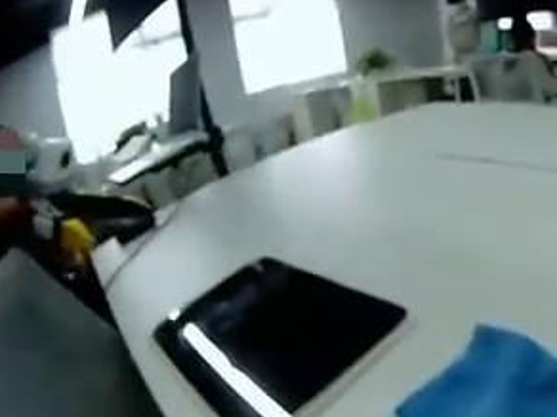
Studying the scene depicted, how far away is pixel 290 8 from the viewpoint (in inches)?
198.71

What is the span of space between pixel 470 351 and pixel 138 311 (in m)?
0.392

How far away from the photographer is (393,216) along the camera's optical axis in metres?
0.474

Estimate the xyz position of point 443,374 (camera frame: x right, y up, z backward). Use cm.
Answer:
(9.6, -9.8, -20.9)

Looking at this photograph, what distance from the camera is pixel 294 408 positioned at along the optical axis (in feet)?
0.759

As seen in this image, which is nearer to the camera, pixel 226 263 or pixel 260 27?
pixel 226 263

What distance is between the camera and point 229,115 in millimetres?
4906

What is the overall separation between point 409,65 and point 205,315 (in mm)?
5970

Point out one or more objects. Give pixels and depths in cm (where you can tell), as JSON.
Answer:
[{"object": "cloth", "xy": [496, 400], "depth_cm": 16.9}, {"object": "mirror", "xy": [279, 339]}]

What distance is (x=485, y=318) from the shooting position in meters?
0.252

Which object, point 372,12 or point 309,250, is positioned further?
point 372,12

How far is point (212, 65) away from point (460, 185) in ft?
15.589

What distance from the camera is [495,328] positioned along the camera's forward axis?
0.712 ft

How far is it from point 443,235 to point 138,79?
4.623 meters

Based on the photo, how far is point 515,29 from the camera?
240.8 cm

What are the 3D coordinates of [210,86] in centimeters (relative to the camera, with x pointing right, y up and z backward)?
(-91.2, 150.7, -480.7)

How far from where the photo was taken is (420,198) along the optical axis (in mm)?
505

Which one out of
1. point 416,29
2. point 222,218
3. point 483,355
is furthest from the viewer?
point 416,29
